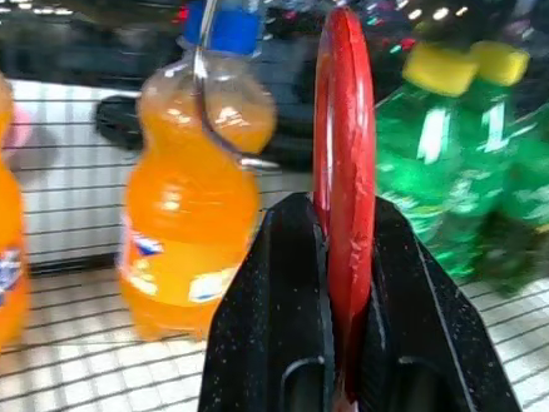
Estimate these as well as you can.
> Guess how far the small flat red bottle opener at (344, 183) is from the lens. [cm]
6.4 cm
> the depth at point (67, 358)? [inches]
9.6 in
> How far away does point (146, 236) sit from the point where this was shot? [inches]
8.7 in
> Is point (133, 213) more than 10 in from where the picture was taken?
no
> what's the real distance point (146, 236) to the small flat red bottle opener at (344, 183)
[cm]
17.0 cm
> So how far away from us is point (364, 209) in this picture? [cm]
6.4 cm
